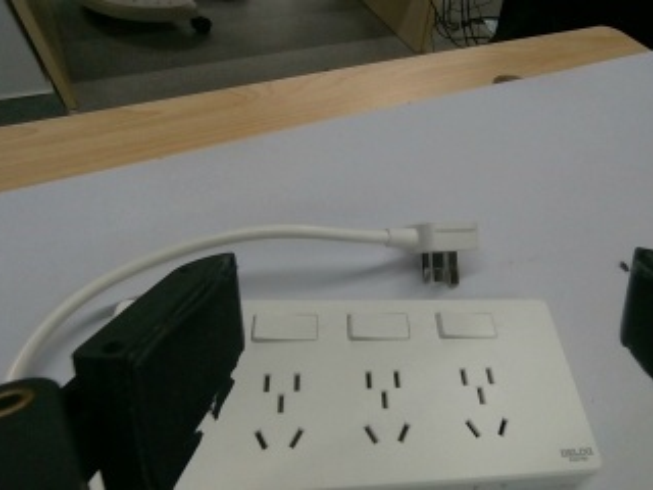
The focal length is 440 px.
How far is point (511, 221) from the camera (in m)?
0.308
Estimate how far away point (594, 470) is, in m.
0.187
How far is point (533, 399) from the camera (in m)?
0.202
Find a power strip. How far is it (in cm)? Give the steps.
Position in the image: (396, 393)
Endpoints: (231, 395), (576, 395)
Apparent size = 576 - 231 = 345 px
True size ≈ 15.5 cm
Distance = focal length · true size / apparent size = 440 · 15.5 / 345 = 19.8 cm
